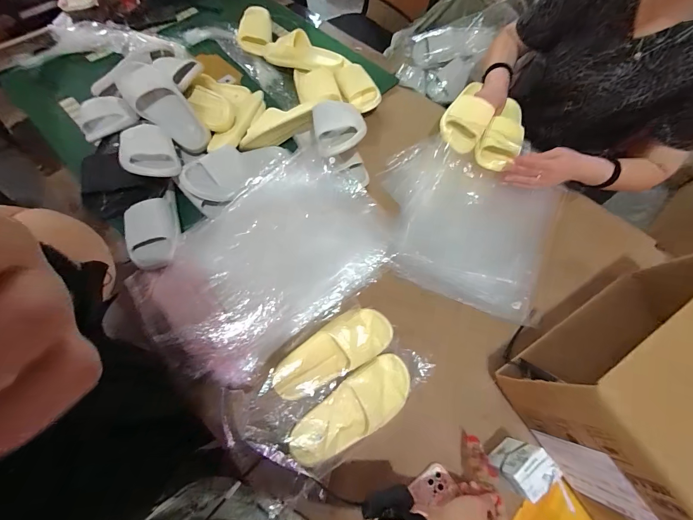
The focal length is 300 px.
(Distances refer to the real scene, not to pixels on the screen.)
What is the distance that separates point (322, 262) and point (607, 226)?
0.642 m

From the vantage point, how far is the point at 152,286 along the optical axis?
0.599 meters

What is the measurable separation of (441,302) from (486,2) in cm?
103.3

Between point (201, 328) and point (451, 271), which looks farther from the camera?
point (451, 271)

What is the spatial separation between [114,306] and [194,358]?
0.830 feet

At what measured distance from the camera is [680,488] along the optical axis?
31.6cm

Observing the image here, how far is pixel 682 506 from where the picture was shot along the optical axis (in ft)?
1.059

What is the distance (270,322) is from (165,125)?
527 mm

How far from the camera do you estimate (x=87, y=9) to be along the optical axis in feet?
3.009

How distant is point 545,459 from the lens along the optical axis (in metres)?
0.436

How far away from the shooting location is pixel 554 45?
28.19 inches

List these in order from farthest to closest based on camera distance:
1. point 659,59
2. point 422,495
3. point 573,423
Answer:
1. point 659,59
2. point 422,495
3. point 573,423

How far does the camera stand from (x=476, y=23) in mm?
944

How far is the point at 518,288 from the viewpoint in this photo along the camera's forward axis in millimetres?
624

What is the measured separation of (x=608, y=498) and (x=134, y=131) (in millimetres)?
1035

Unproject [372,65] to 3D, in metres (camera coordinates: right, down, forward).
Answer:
(0.077, -0.578, 0.897)

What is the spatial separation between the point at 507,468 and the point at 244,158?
76.5 cm

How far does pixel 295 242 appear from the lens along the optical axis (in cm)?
60.5

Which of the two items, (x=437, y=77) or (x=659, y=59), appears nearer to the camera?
(x=659, y=59)

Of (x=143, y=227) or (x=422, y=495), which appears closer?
(x=422, y=495)

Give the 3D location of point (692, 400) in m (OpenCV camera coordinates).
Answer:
(0.402, 0.162, 0.349)

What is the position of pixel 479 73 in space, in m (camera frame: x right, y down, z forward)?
(0.425, -0.596, 0.961)

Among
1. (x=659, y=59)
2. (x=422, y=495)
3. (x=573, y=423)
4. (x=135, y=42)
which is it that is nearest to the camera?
(x=573, y=423)
